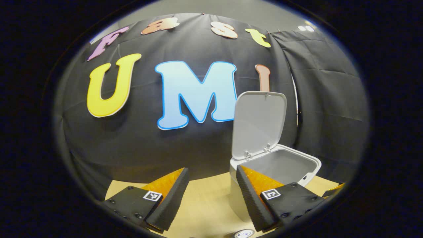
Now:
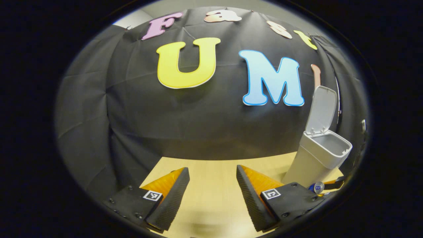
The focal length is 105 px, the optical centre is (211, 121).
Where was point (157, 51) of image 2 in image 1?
[90, 75]
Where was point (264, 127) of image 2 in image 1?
[192, 149]
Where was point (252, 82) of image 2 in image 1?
[167, 101]
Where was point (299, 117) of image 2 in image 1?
hidden
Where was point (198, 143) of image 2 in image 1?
[131, 170]
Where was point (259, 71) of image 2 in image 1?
[177, 85]
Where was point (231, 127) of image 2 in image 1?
[155, 153]
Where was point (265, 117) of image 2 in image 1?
[190, 139]
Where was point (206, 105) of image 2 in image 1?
[126, 133]
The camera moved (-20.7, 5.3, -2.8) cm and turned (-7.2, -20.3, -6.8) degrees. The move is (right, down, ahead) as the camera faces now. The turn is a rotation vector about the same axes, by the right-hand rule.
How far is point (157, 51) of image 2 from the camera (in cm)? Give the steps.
Same point in image 1: (90, 75)
Lens distortion: too large to triangulate
Depth ≈ 39.4 cm
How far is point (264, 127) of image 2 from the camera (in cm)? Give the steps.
Same point in image 1: (192, 149)
Lens distortion: too large to triangulate
Depth ≈ 50.2 cm
